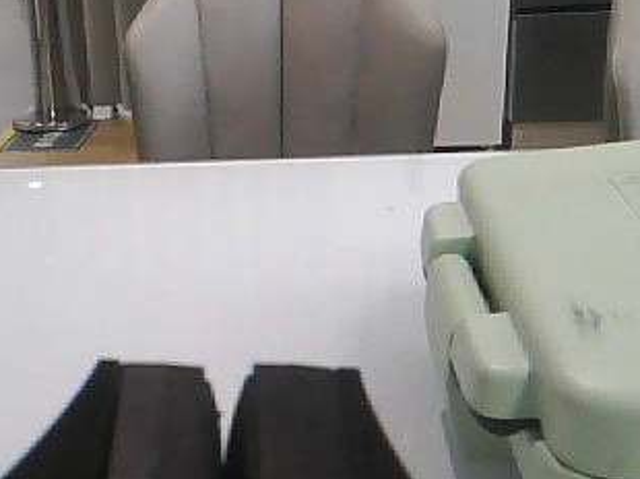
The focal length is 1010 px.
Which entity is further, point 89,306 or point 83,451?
point 89,306

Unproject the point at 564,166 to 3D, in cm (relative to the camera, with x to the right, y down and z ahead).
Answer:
(12.6, -3.8, 54.1)

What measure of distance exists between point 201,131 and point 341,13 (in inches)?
11.28

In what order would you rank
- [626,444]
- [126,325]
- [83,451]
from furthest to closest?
[126,325] → [626,444] → [83,451]

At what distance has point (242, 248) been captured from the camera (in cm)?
73.6

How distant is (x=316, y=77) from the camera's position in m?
1.607

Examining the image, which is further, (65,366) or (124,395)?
(65,366)

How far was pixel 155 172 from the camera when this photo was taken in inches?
36.07

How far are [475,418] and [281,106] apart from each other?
50.45 inches

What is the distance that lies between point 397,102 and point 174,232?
32.21 inches

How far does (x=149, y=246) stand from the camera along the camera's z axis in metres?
0.744

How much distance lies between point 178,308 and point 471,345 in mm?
278

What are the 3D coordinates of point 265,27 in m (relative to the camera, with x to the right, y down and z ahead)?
(-0.087, -0.337, 1.598)

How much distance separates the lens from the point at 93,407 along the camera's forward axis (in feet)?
0.334

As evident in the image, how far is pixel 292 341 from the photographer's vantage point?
0.597 m

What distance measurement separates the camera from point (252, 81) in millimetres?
1613

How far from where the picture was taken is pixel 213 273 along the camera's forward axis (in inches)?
27.43

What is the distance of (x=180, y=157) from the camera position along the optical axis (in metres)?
1.575

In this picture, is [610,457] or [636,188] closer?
[610,457]

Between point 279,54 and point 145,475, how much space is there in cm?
155.9

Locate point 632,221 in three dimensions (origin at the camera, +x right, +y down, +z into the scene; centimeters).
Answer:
(14.0, -0.8, 47.1)

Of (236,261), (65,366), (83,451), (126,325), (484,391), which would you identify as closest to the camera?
(83,451)

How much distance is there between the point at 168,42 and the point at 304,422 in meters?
1.473
